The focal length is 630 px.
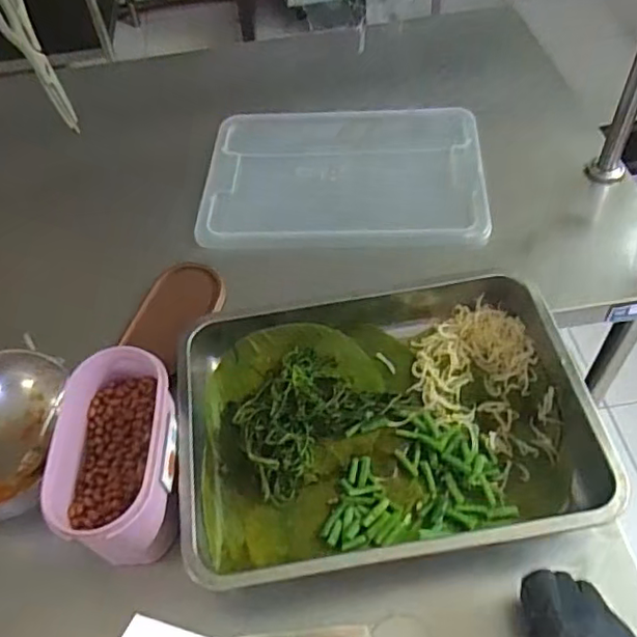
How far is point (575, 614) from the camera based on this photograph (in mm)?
479

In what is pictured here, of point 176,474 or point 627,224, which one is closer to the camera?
point 176,474

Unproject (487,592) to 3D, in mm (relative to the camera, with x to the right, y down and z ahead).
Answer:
(149, 242, 556)

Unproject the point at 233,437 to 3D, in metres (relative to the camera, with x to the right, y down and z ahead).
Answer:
(-0.087, 0.123, 0.651)

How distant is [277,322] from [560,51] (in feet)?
5.554

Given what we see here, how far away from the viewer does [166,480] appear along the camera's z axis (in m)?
0.577

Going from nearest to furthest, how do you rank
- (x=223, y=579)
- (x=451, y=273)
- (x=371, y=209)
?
(x=223, y=579), (x=451, y=273), (x=371, y=209)

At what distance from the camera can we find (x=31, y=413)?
0.691 m

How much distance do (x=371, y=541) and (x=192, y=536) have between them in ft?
0.538

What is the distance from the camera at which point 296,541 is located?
1.950ft

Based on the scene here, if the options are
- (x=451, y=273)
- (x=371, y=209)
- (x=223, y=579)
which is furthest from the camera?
(x=371, y=209)

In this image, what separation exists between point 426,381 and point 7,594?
0.468m

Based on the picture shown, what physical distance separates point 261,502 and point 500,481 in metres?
0.234

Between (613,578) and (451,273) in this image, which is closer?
(613,578)

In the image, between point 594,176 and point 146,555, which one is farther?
point 594,176

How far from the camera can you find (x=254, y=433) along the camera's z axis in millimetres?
642

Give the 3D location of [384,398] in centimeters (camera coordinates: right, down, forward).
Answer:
(7.1, 8.7, 68.0)

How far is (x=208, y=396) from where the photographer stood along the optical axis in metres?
0.694

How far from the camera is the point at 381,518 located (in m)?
0.594

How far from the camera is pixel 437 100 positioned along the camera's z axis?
1.041 metres

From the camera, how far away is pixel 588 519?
537 millimetres

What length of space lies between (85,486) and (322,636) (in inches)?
9.75

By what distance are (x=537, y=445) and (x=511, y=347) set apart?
11.1 centimetres
